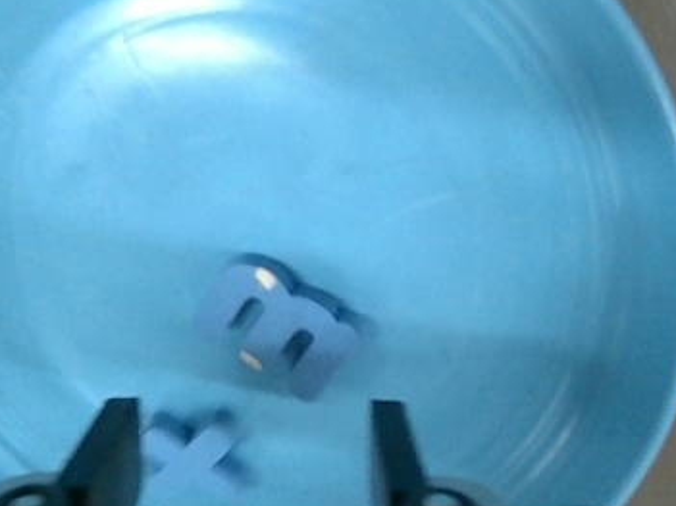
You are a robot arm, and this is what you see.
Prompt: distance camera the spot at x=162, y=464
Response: About 202 millimeters.

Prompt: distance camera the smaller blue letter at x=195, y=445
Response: About 198 millimeters.

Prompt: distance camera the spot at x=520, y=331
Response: About 178 millimeters.

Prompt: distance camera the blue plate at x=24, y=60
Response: About 166 millimeters.

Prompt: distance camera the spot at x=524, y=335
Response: About 177 millimeters.

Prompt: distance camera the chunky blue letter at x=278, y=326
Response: About 179 millimeters.

